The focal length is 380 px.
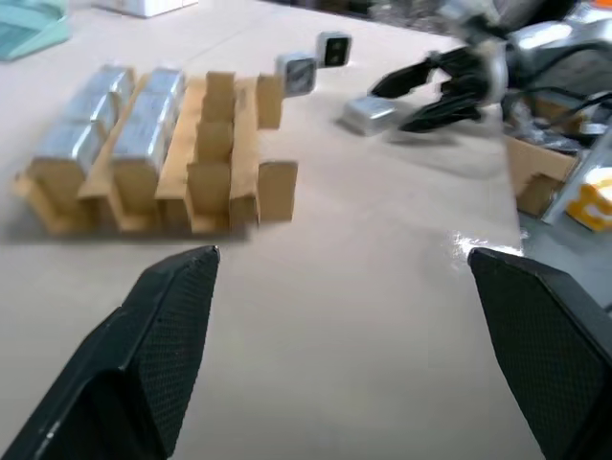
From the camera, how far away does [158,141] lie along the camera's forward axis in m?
0.234

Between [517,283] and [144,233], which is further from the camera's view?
[144,233]

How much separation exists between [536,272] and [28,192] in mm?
245

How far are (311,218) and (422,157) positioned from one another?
5.70 inches

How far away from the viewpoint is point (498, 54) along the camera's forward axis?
370 mm

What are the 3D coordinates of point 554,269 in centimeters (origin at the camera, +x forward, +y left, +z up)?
(7.6, -5.0, -0.8)

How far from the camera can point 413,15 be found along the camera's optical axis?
0.895 meters

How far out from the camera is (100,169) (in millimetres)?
227

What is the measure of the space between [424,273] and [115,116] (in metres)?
0.247

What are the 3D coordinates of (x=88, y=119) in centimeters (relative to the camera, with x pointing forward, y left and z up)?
(24.4, 14.1, 7.2)

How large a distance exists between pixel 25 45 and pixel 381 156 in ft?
1.499

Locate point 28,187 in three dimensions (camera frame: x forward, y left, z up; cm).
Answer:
(21.2, 15.7, 2.4)

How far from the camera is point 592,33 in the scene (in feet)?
1.201

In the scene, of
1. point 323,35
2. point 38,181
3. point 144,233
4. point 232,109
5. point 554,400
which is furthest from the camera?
point 323,35

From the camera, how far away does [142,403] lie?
0.196ft

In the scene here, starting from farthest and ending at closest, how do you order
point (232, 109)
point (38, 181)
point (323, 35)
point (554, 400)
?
point (323, 35) → point (232, 109) → point (38, 181) → point (554, 400)

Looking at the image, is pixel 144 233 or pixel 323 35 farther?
pixel 323 35

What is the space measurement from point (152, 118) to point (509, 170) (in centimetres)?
31.1

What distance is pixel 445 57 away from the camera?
397 millimetres

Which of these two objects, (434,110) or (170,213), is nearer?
(170,213)

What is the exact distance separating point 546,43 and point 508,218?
0.674ft

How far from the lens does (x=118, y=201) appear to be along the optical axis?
22.8 cm

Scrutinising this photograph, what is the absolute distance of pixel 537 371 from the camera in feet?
0.237
